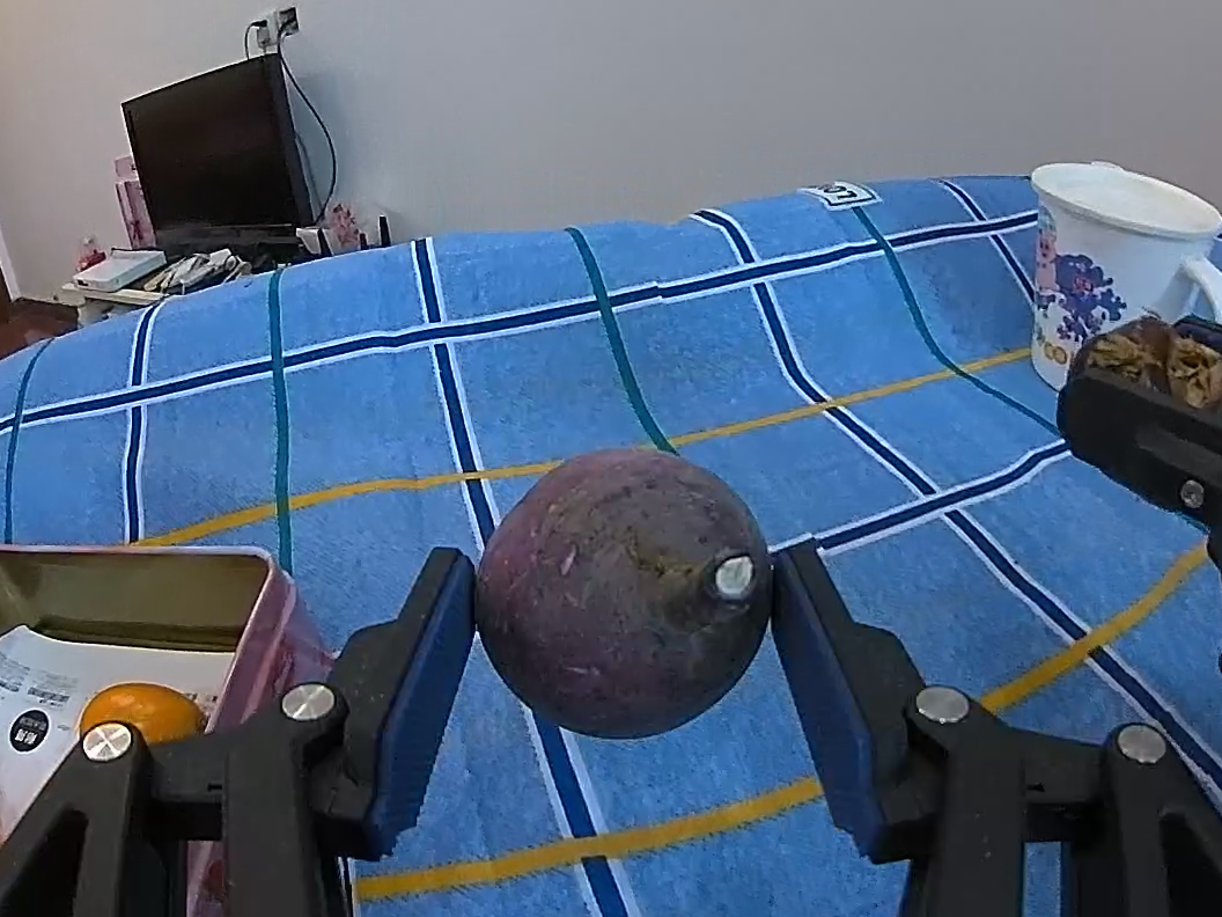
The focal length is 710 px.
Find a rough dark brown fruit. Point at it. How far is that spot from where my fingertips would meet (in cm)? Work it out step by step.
Where the fingertips would meet: at (617, 566), depth ~ 13.1 cm
Rough dark brown fruit: at (626, 584), depth ~ 10.0 cm
Forward = object depth - fingertip depth = 10.0 - 13.1 = -3.1 cm
Right of the fingertips ~ 0.1 cm
Down from the fingertips ~ -0.6 cm
Distance = sqrt(forward**2 + right**2 + down**2) = sqrt((-3.1)**2 + 0.1**2 + (-0.6)**2) = 3.2 cm
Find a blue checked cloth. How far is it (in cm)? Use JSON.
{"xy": [447, 364], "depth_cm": 31.0}
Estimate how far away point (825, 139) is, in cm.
118.1
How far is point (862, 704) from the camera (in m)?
0.077
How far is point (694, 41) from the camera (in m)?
1.184
